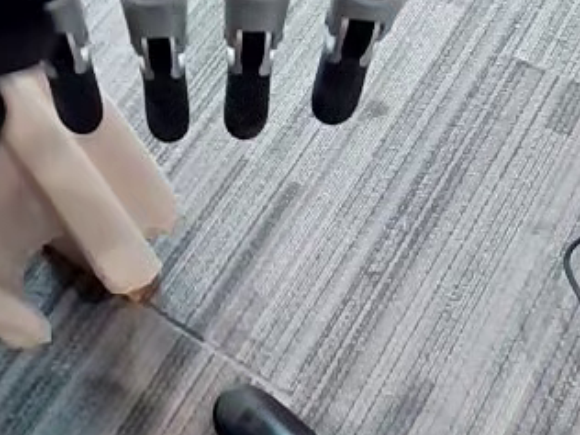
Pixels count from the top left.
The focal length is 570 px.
The depth of the surface at (573, 98) exceeds that of the surface at (511, 311) by 12 centimeters.
The surface at (511, 311) and the surface at (555, 101) sit about 29 centimeters from each other.
Relative to the camera, the surface at (276, 145) sits at a depth of 74 centimeters.
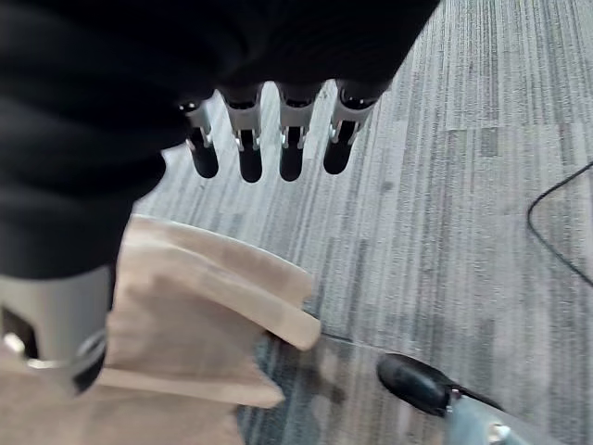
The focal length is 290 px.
The depth of the surface at (381, 171) exceeds that of the surface at (56, 44) by 68 centimeters.
The surface at (473, 281) and the surface at (123, 44) sit about 64 centimeters from each other.
Relative to the camera, the surface at (355, 165) sits at a depth of 76 centimeters.
